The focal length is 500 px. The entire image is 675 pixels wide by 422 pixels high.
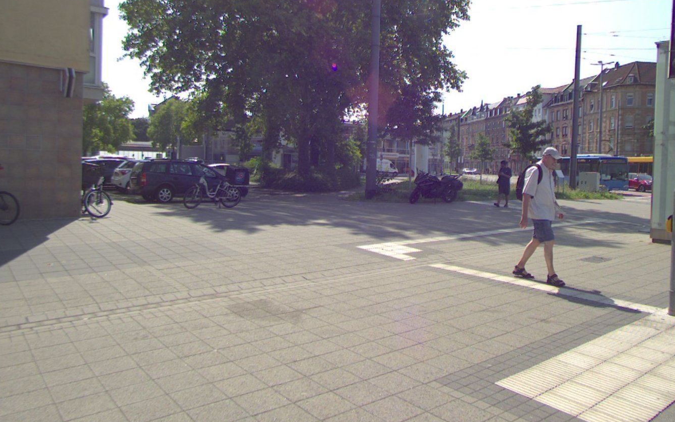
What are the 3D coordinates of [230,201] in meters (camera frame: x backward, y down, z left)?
(-17.86, -0.35, 3.79)

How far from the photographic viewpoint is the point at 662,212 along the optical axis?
10.6 metres

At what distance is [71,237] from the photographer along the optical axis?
29.7 ft

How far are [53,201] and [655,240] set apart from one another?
13.2 meters

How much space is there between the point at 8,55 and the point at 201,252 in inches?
256

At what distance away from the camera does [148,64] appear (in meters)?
29.7

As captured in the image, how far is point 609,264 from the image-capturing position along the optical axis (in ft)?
26.0

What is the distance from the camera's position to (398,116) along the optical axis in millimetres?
20538

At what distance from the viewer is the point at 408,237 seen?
10178 millimetres

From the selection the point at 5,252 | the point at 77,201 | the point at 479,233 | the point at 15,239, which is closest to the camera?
the point at 5,252

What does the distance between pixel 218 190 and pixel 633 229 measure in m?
11.5

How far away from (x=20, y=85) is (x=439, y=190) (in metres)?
13.1

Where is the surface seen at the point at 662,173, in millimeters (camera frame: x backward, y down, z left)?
(-10540, -780, -7011)

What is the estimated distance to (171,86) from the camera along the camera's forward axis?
107ft

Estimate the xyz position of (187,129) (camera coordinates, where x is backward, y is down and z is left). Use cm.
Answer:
(-3408, -536, 1023)

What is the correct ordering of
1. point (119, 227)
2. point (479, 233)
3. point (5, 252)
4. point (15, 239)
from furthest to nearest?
1. point (479, 233)
2. point (119, 227)
3. point (15, 239)
4. point (5, 252)

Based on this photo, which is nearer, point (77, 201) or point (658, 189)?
point (658, 189)

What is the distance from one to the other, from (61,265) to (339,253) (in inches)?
160

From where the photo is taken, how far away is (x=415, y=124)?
2085cm

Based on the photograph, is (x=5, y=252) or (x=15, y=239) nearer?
(x=5, y=252)

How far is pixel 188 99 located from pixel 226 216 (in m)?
22.1

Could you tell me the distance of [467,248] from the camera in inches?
365

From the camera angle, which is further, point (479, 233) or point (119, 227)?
point (479, 233)
